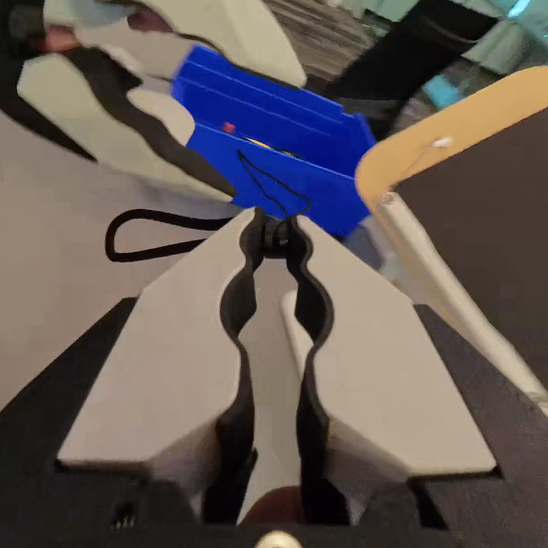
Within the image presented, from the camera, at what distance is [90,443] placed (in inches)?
2.65

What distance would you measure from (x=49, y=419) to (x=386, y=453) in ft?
0.171

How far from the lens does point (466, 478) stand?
6.4 centimetres

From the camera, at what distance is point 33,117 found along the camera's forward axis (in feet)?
0.577

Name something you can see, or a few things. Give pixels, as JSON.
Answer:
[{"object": "blue bin", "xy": [285, 154]}]

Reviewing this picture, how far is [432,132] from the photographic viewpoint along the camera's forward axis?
0.426m

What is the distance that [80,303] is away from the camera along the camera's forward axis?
0.398m

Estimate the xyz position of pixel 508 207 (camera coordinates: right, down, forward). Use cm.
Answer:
(19.7, -5.7, 36.8)

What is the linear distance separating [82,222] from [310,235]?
401 mm

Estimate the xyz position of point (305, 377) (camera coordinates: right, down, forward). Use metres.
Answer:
(0.006, 0.018, 0.078)

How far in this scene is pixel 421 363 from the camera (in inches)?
3.18

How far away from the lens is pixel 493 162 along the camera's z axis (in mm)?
390

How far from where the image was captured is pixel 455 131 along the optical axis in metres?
0.418
